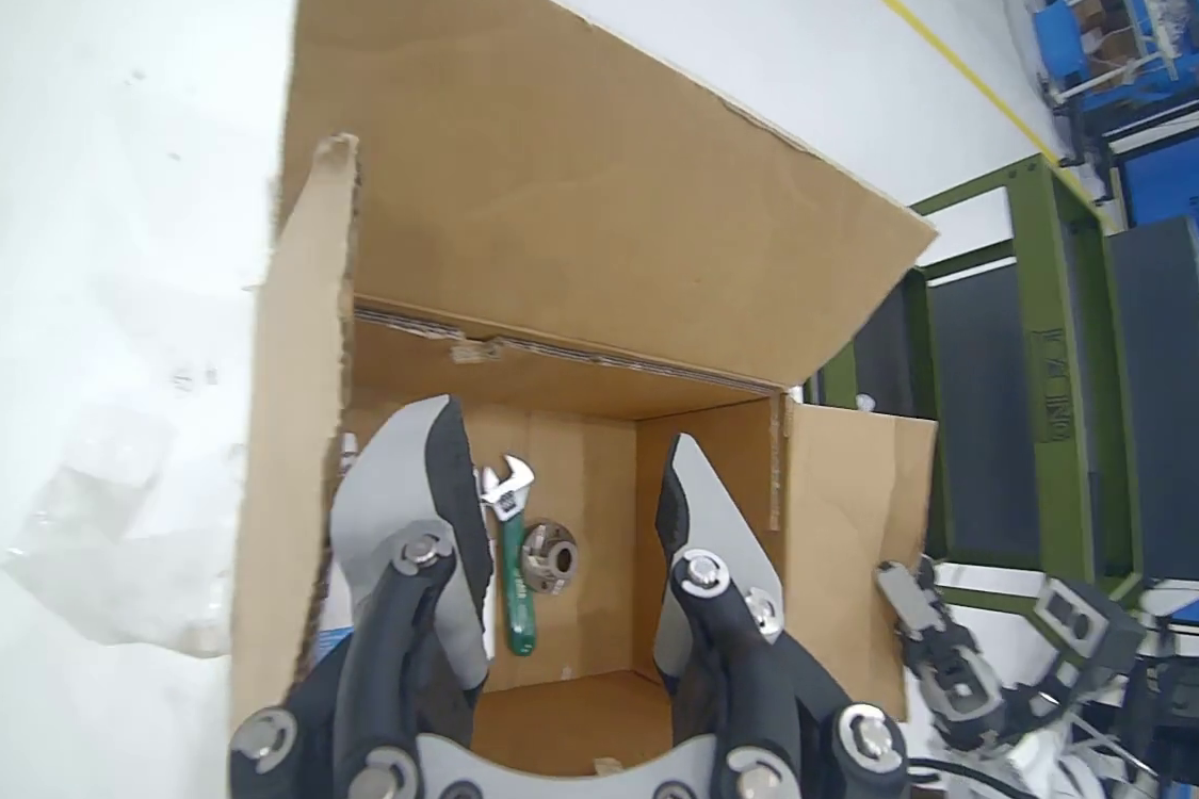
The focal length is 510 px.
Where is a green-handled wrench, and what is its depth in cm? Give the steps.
Position in the image: (504, 500)
Opposite edges: (506, 455), (509, 648)
Size in pixels = sqrt((509 - 506)^2 + (648 - 455)^2) = 193 px
Actual size: about 15.0 cm
Depth = focal length * actual size / size in pixels = 510 * 15.0 / 193 = 39.6 cm
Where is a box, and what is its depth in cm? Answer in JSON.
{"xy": [523, 218], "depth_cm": 19.4}
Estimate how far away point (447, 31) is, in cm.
13.9
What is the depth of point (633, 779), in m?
0.06
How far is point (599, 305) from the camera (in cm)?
24.2
